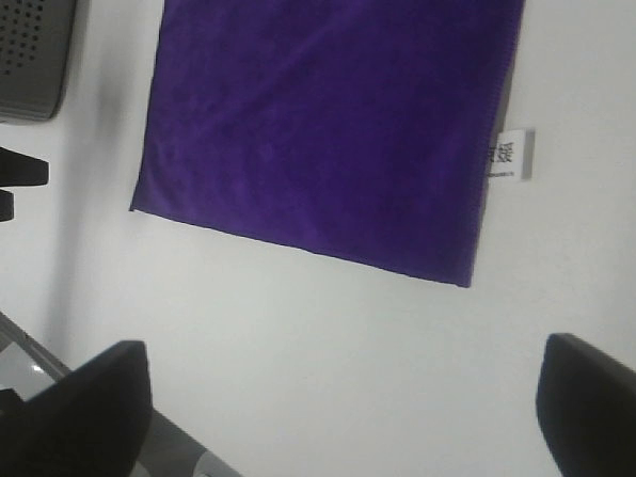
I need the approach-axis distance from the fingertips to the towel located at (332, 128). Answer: Approximately 9.3 in.
